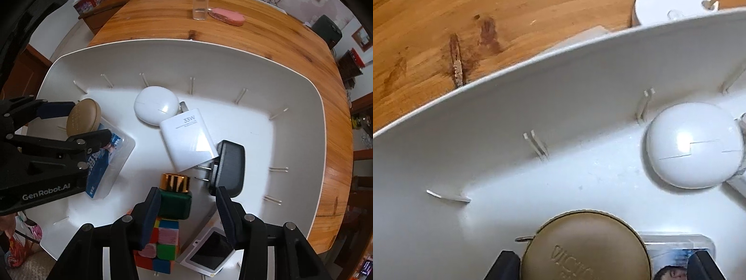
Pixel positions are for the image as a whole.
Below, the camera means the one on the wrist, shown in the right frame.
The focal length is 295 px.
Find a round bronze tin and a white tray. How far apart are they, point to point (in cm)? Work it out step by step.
Round bronze tin: pixel (585, 275), depth ≈ 10.7 cm
White tray: pixel (409, 167), depth ≈ 10.1 cm
Offset in the image plane ≈ 8.2 cm
Depth offset = 10.7 − 10.1 = 0.6 cm
Straight-line distance = √(offset in the image plane² + depth offset²) = √(8.2² + 0.6²) = 8.2 cm
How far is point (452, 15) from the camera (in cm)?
17.1
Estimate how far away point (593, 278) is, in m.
0.11
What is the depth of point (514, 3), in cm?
17.3
